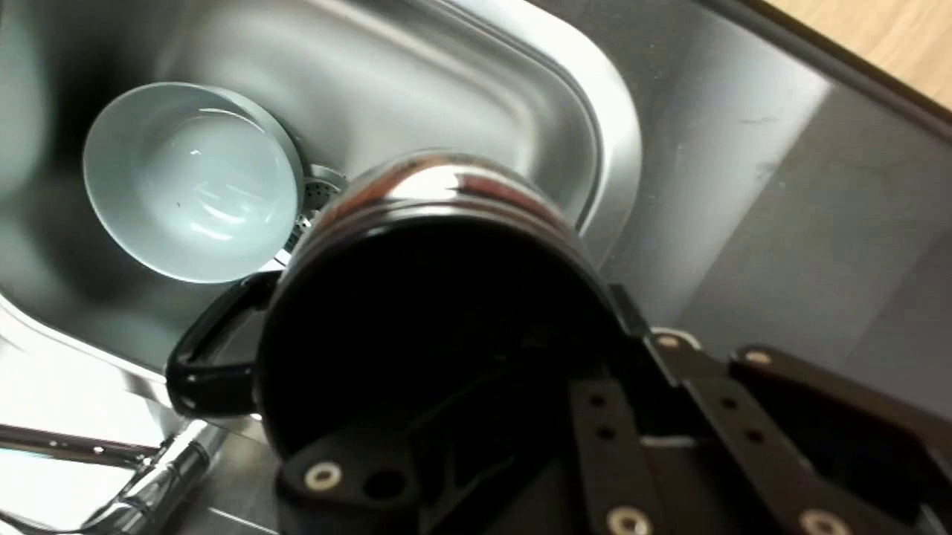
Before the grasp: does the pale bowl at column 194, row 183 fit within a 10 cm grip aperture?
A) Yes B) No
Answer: B)
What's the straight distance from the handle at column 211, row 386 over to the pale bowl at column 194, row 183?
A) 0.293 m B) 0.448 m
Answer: B)
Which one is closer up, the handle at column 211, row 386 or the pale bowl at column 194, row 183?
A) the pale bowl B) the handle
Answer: B)
